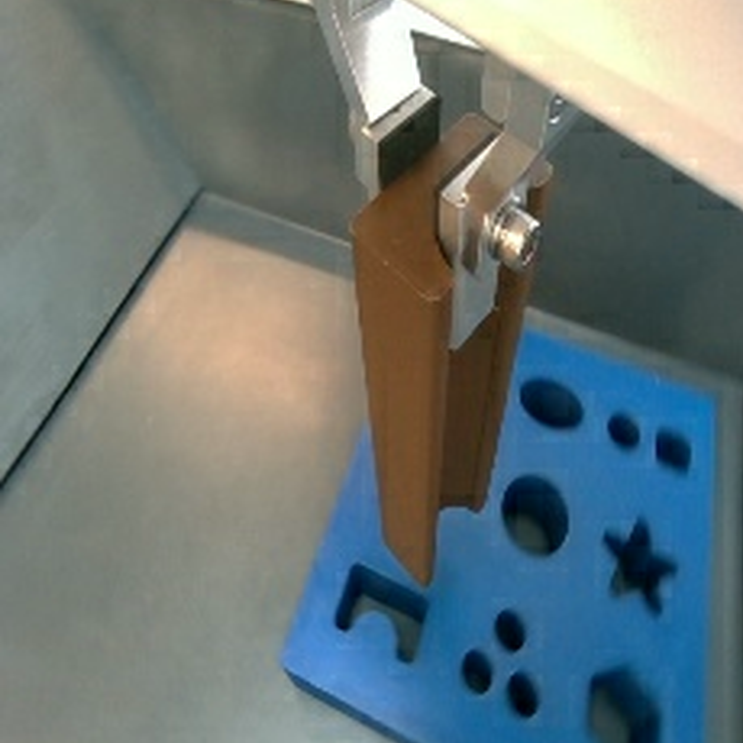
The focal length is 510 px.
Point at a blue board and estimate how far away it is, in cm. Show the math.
Pixel: (557, 650)
Endpoints: (317, 561), (708, 573)
Apparent size = √((708 − 317)² + (573 − 561)²) = 391 px
Actual size ≈ 24.0 cm
Distance = focal length × actual size ÷ apparent size = 510 × 24.0 ÷ 391 = 31.3 cm
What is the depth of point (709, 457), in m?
0.340
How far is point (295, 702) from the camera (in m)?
0.322
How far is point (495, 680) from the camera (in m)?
0.282
